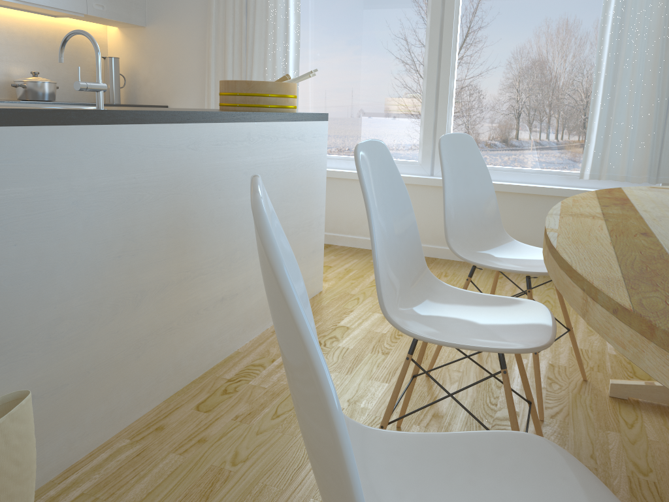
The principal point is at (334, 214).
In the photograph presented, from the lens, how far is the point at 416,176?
12.7ft

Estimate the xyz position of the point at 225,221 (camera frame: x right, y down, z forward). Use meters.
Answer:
(-0.41, 0.03, 2.16)

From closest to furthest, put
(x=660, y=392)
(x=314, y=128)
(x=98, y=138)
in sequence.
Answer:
(x=98, y=138) < (x=660, y=392) < (x=314, y=128)

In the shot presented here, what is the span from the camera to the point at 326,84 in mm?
4143

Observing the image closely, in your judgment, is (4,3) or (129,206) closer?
(129,206)

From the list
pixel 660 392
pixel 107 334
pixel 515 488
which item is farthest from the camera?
pixel 660 392

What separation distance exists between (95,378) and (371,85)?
9.54ft

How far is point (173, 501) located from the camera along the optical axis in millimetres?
1441

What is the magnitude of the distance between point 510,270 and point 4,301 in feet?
4.77

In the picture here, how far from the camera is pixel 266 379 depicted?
2097 millimetres

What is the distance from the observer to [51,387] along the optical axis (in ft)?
4.84

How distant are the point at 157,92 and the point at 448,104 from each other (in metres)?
2.30

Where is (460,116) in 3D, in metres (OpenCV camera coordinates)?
(0.84, -0.65, 3.82)

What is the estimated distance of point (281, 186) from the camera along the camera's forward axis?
2562 mm

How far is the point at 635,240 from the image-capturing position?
120cm

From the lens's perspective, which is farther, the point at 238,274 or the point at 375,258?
the point at 238,274

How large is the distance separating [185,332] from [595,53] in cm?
290

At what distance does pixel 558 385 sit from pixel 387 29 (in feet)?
8.65

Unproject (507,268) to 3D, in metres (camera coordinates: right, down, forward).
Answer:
(0.57, 0.18, 1.91)

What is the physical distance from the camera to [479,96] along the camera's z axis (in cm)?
376

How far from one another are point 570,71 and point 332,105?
1579 mm

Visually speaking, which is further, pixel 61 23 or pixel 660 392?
pixel 61 23

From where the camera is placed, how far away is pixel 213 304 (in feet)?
7.03
